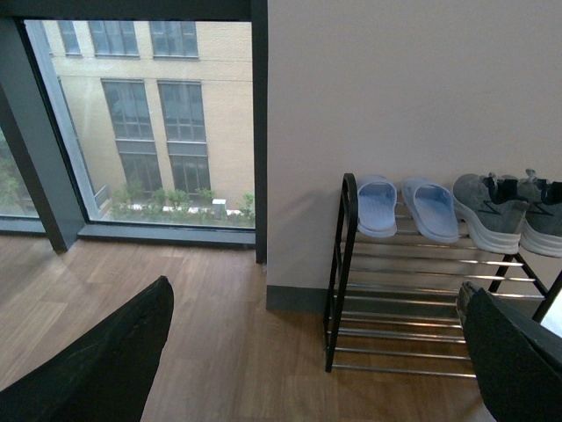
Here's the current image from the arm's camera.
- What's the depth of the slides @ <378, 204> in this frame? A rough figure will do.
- 29 inches
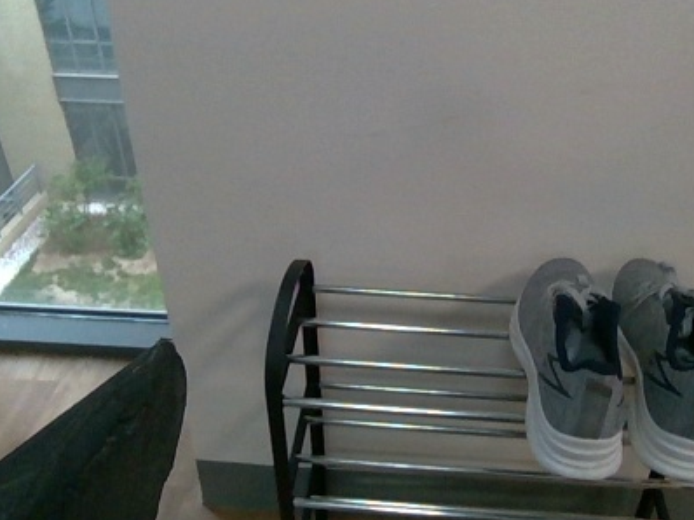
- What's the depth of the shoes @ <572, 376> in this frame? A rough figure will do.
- 22 inches
